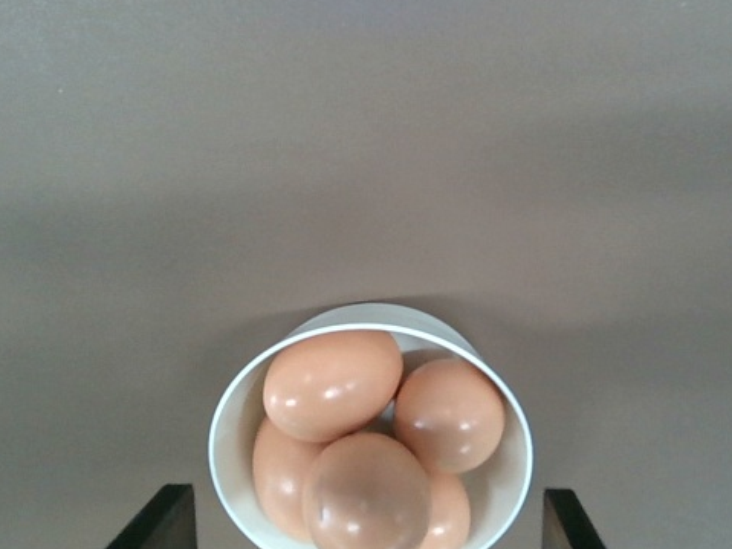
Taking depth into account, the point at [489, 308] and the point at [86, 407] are 0.183m apart.
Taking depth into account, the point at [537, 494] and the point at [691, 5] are 0.212m apart.
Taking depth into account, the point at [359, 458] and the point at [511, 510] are 0.068m apart.
